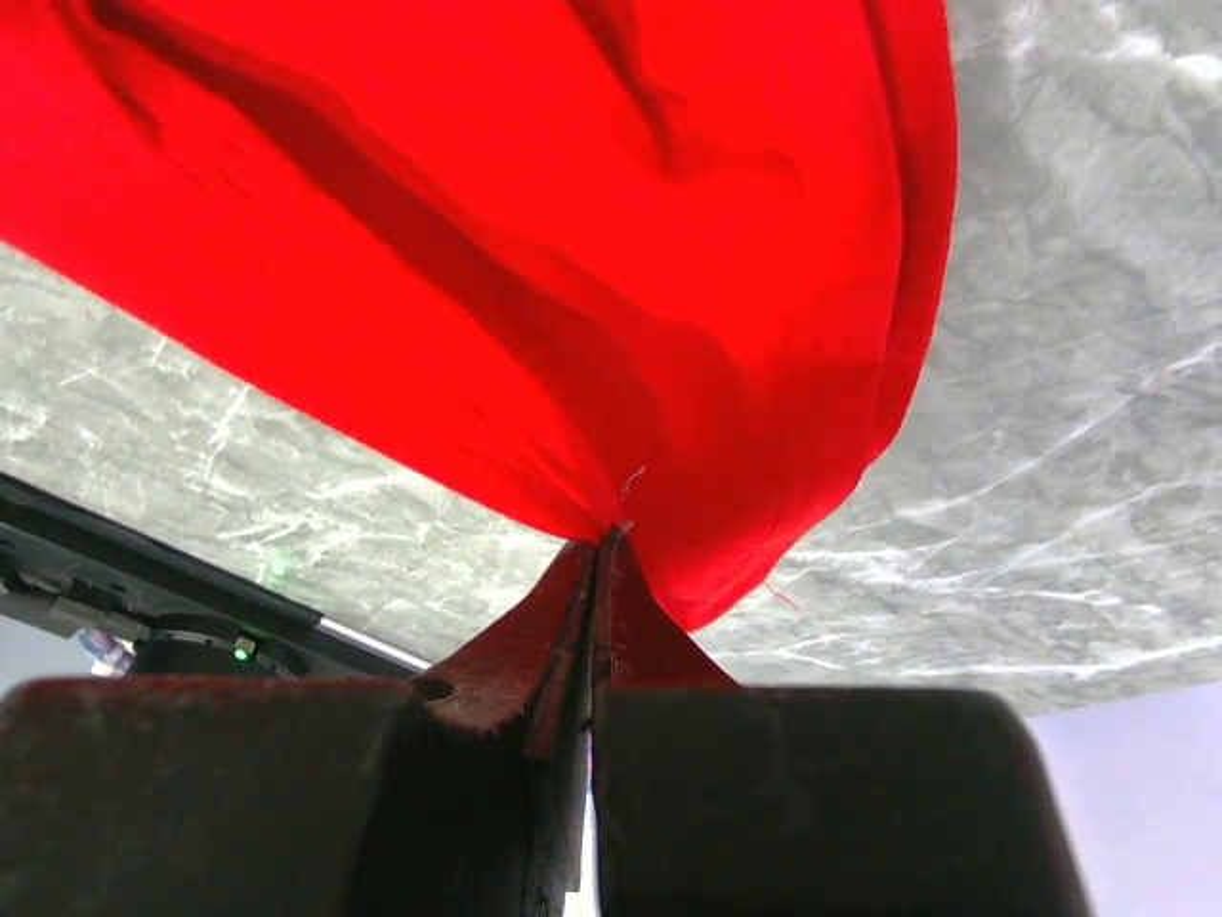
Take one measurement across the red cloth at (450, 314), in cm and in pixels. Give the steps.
Real size ≈ 18.7 cm
Edge pixels: (134, 314), (934, 314)
Apparent size = 934 - 134 = 800 px
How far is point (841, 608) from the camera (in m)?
0.256
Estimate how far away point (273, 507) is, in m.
0.248
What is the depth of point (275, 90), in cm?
13.8
